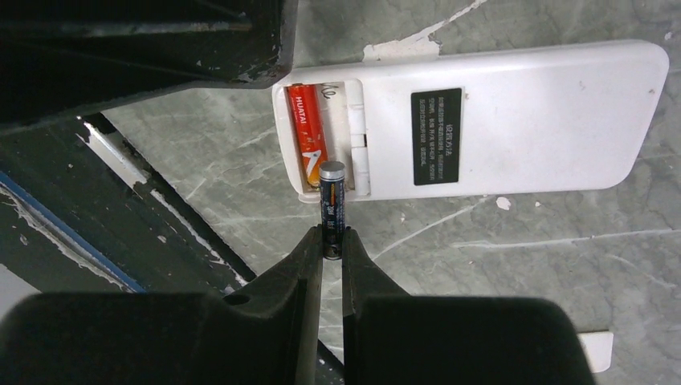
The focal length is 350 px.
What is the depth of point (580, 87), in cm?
11.5
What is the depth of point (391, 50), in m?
0.129
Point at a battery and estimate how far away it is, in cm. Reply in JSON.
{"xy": [303, 102], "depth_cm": 12.7}
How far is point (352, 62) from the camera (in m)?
0.132
